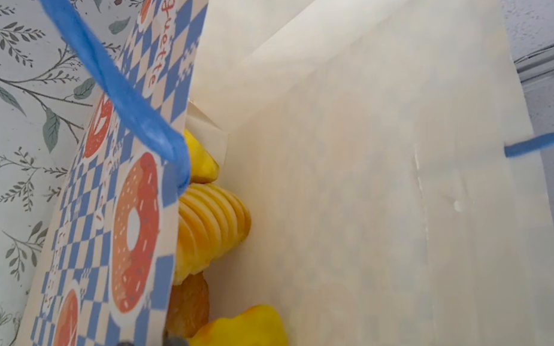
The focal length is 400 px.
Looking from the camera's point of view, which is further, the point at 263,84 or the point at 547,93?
the point at 547,93

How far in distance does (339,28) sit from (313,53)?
26mm

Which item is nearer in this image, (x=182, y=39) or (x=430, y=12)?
(x=182, y=39)

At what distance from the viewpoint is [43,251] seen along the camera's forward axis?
30.0 cm

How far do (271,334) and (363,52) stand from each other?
0.569 feet

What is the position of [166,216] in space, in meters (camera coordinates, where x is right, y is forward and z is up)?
(-0.027, 0.095, -0.010)

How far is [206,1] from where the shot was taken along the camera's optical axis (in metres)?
0.113

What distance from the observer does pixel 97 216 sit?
15.3 cm

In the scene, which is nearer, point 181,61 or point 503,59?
point 181,61

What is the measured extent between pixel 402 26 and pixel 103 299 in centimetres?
21.4

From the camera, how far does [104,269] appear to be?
12.7cm

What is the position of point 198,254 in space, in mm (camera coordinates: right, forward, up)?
(-53, 266, -50)

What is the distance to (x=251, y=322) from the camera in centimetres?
26.8

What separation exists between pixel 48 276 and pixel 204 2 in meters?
0.206

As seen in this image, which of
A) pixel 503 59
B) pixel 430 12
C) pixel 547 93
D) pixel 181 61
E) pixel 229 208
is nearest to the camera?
pixel 181 61

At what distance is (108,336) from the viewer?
0.354 ft

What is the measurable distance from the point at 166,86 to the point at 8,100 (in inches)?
11.15

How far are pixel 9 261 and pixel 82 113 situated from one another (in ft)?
0.461

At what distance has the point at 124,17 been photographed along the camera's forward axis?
0.400m

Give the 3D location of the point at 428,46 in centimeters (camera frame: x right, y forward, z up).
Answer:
(7.6, 24.1, 6.4)

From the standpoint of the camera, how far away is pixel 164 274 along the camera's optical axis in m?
0.089

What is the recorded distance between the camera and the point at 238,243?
1.051ft

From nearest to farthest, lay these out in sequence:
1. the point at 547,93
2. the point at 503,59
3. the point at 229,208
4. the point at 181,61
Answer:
1. the point at 181,61
2. the point at 503,59
3. the point at 229,208
4. the point at 547,93
